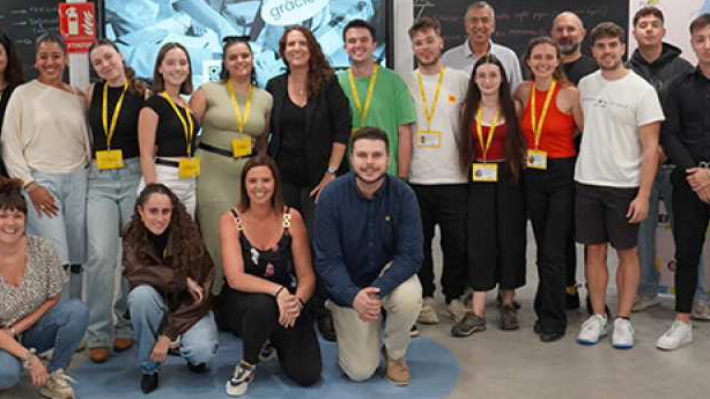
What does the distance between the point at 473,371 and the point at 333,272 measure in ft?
2.69

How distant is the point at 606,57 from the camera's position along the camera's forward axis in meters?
4.20

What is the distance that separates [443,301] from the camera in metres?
5.29

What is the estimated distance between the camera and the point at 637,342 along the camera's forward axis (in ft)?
14.8

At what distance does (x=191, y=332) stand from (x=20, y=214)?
2.92 feet

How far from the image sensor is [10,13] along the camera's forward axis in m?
7.45

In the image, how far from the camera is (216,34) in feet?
24.4

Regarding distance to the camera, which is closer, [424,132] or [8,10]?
[424,132]

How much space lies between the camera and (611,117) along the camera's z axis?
4202 millimetres

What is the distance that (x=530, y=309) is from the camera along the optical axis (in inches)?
204

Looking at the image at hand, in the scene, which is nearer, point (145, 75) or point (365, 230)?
point (365, 230)

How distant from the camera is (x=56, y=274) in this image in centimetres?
377

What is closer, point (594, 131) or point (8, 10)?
point (594, 131)

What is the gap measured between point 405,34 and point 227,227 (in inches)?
76.8

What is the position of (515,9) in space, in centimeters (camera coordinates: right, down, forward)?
(146, -173, 802)

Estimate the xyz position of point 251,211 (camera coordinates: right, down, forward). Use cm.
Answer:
(-46, 5, 398)

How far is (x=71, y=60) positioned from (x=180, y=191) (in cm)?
131

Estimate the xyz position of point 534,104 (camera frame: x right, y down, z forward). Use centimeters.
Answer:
(91, -48, 447)

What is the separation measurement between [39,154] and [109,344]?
3.28 ft

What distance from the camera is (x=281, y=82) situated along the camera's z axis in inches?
175

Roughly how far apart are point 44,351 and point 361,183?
60.6 inches

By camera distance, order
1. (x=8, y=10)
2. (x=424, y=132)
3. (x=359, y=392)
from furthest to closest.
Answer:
1. (x=8, y=10)
2. (x=424, y=132)
3. (x=359, y=392)

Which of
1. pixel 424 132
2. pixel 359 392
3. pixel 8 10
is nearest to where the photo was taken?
pixel 359 392
